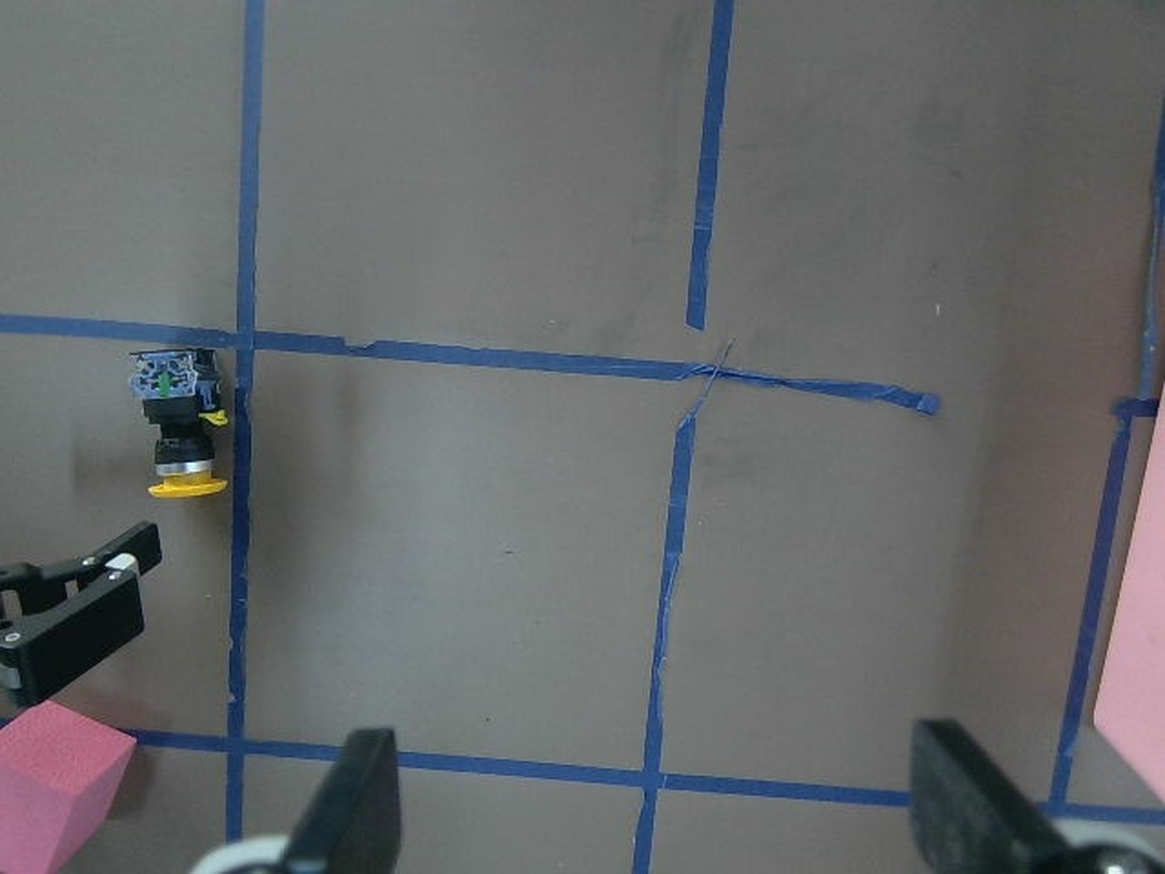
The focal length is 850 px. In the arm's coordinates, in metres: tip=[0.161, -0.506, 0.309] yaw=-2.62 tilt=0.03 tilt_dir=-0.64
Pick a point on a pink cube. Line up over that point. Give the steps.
Pink cube: pixel (62, 763)
Spot straight below the gripper: (619, 501)
Gap right in the picture ~ -0.302 m
Gap up in the picture ~ -0.131 m
Picture right, in the arm's axes = (cos(yaw), sin(yaw)) = (cos(-2.62), sin(-2.62)) = (-0.867, -0.498)
Picture up, in the arm's axes = (-sin(yaw), cos(yaw)) = (0.498, -0.867)
Move = gap right * picture right + gap up * picture up = -0.302 * (-0.867, -0.498) + (-0.131) * (0.498, -0.867) = (0.197, 0.264) m
Target = tip + move = (0.161, -0.506) + (0.197, 0.264) = (0.358, -0.242) m
Length of the move = sqrt(0.197**2 + 0.264**2) = 0.329 m
Already lined up (within 0.02 m)? 0.329 >= 0.02, so no
